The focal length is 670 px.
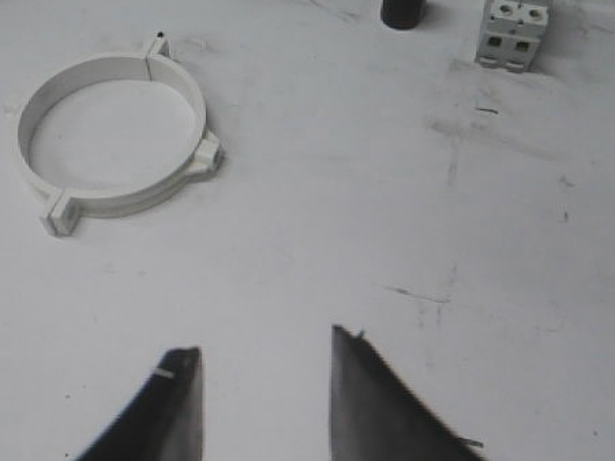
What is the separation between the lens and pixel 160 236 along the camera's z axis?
15.36 inches

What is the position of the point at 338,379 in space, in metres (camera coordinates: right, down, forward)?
(0.005, 0.022, 0.103)

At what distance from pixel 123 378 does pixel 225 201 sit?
0.396ft

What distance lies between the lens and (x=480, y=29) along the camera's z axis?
47.0cm

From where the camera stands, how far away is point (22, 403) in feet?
1.105

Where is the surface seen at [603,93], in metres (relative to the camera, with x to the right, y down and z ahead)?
(0.193, -0.090, 0.456)

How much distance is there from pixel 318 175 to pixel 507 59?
0.155 meters

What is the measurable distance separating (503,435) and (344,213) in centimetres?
14.6

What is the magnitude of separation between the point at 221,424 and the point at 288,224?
4.80 inches

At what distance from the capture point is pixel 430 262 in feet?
1.270

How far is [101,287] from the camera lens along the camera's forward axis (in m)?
0.372

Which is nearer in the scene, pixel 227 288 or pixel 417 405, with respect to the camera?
pixel 417 405

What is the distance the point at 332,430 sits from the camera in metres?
0.114

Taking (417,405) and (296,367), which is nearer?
(417,405)

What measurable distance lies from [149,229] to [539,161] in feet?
0.793

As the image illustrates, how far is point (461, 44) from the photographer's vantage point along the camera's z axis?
0.477 m

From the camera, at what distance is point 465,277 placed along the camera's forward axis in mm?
383

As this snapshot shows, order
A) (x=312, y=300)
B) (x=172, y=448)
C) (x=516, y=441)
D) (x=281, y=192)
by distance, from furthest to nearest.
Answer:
1. (x=281, y=192)
2. (x=312, y=300)
3. (x=516, y=441)
4. (x=172, y=448)

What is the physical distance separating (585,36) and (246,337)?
32.2cm

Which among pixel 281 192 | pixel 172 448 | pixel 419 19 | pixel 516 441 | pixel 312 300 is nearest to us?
pixel 172 448

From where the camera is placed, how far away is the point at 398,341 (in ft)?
1.188

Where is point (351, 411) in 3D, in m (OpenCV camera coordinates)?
(0.006, 0.026, 0.097)

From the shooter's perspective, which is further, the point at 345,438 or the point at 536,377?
the point at 536,377
